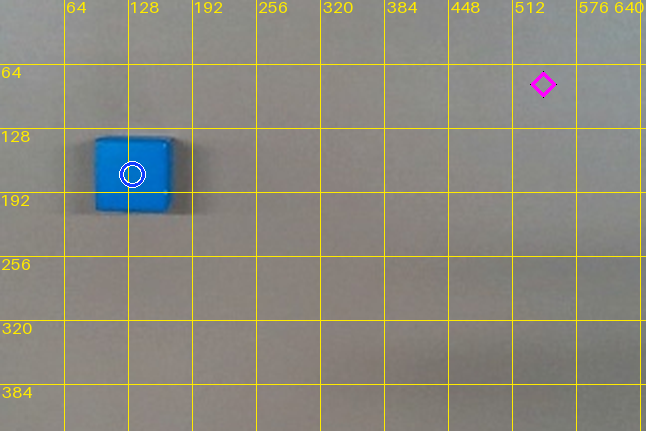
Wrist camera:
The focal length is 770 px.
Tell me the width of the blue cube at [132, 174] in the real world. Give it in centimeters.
5.5 centimeters
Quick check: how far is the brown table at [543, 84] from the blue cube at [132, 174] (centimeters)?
30.2 centimeters
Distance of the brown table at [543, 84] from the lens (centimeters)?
55.6 centimeters
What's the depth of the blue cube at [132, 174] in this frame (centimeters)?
53.4 centimeters
